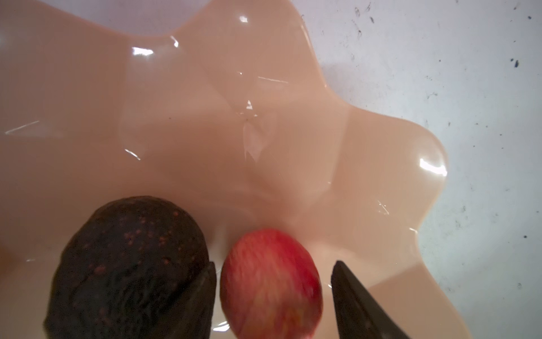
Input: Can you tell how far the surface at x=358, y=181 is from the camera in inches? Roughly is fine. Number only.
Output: 4
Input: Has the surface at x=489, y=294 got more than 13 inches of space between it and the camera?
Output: no
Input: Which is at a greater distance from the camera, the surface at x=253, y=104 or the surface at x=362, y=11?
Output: surface at x=362, y=11
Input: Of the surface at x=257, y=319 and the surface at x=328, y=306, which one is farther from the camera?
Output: surface at x=328, y=306
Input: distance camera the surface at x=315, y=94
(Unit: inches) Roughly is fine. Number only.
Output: 4
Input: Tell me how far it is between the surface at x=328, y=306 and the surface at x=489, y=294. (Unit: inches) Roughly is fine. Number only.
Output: 7
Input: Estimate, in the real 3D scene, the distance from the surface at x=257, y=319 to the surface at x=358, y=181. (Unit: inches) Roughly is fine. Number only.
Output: 3
